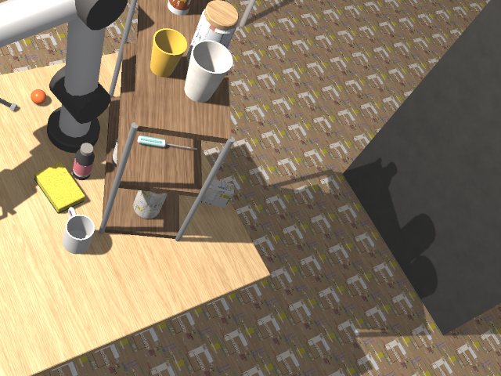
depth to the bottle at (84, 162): 1.63 metres
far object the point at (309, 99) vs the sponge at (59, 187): the point at (309, 99)
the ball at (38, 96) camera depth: 1.74 metres
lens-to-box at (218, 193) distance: 1.74 metres
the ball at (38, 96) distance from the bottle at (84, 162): 0.25 metres
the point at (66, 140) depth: 1.70 metres
